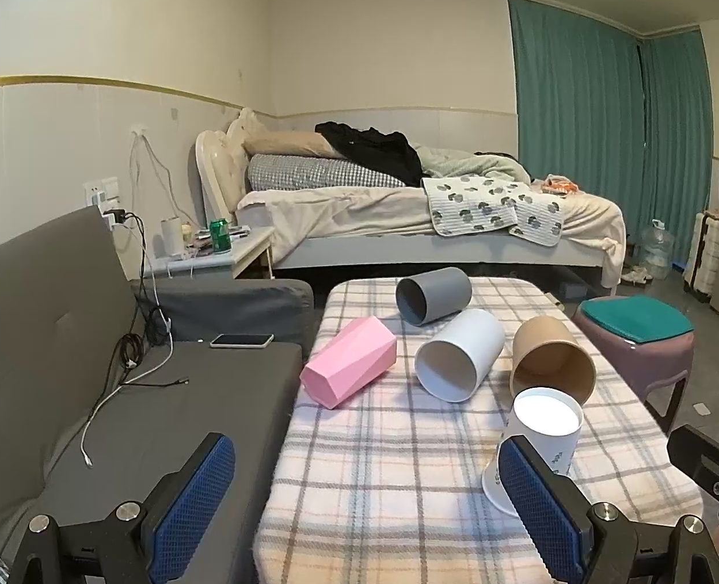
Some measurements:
The difference in camera distance, point (369, 206) minus point (166, 232), is 39 cm.
Point (604, 147) is at a depth of 266 cm.
The depth of point (229, 530) is 39 cm.
The actual distance between point (166, 232) and point (369, 206) is close to 87 cm.
The camera sees point (554, 499) at a depth of 7 cm.
